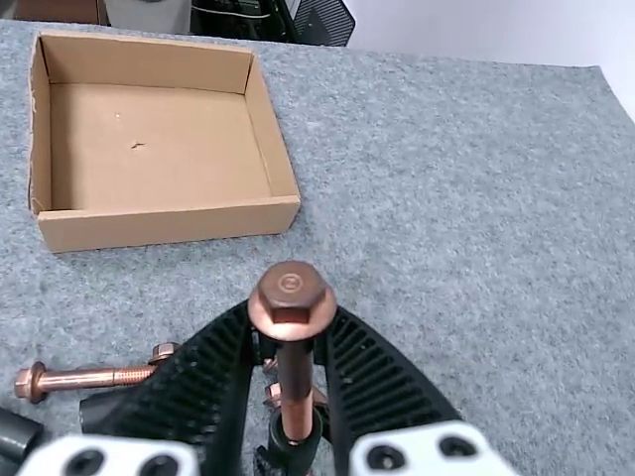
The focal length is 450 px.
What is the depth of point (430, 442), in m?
0.076
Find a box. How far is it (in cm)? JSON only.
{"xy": [150, 139], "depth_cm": 36.0}
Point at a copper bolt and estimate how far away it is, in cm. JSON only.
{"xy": [290, 338], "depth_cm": 11.3}
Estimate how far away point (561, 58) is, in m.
0.623
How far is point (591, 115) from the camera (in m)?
0.544
